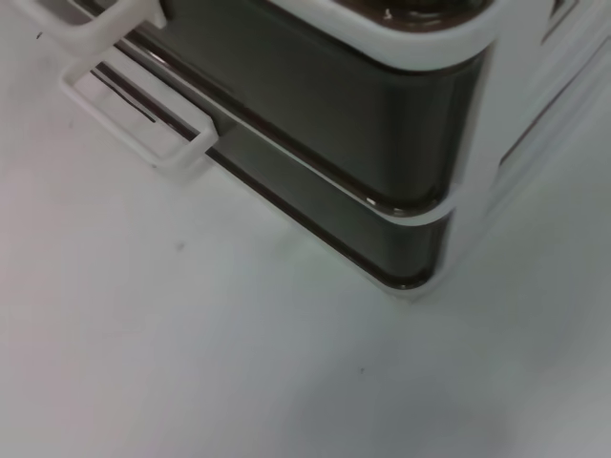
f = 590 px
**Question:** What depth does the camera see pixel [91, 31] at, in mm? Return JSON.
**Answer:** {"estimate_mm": 200}

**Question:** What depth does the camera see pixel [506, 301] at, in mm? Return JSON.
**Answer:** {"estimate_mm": 306}

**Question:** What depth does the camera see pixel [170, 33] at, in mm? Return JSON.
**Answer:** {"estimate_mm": 231}

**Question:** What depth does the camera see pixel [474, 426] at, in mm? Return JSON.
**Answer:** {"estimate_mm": 293}

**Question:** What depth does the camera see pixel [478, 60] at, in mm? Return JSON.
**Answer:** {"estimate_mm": 146}

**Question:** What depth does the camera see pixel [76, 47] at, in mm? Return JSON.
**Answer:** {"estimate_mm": 204}

